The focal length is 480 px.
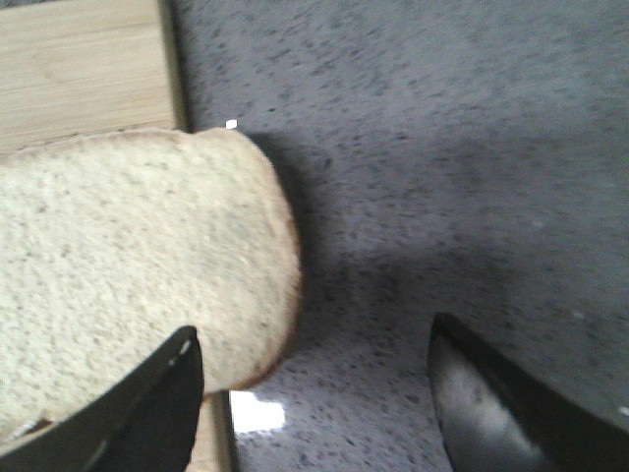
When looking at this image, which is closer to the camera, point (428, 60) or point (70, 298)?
point (70, 298)

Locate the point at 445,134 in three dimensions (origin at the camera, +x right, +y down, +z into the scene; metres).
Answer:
(0.061, -0.041, 0.221)

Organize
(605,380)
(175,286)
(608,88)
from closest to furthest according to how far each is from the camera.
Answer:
1. (175,286)
2. (605,380)
3. (608,88)

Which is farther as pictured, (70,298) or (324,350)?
(324,350)

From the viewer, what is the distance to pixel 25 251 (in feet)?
0.61

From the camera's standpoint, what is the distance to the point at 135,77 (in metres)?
0.21

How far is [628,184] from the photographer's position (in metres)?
0.21

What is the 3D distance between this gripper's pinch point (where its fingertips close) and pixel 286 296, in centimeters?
6.3

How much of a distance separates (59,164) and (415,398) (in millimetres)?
171

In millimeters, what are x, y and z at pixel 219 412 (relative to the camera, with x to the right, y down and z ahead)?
(-37, 75, 196)

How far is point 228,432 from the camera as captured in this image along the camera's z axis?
0.20m

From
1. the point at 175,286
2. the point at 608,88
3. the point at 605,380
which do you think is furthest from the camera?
the point at 608,88

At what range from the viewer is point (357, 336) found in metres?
0.21

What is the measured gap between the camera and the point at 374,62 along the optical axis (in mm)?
228

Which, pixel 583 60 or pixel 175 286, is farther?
pixel 583 60

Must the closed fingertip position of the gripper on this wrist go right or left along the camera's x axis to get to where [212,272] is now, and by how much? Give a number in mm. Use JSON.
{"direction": "left", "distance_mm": 40}

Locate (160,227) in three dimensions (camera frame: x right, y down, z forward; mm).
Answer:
(-57, 1, 184)

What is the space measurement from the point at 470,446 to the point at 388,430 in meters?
0.12

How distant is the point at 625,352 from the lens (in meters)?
0.20

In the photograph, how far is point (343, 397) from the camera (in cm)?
20.4

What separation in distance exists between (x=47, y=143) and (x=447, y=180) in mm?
175

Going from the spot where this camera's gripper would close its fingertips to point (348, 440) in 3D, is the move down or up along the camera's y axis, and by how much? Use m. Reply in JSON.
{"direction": "down", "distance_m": 0.057}

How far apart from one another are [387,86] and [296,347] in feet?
0.41

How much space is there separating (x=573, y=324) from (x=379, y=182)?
101 millimetres

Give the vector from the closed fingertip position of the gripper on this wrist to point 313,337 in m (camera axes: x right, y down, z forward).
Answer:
(-0.002, 0.017, 0.092)

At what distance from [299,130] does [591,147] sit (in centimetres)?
13.1

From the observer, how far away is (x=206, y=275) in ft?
0.59
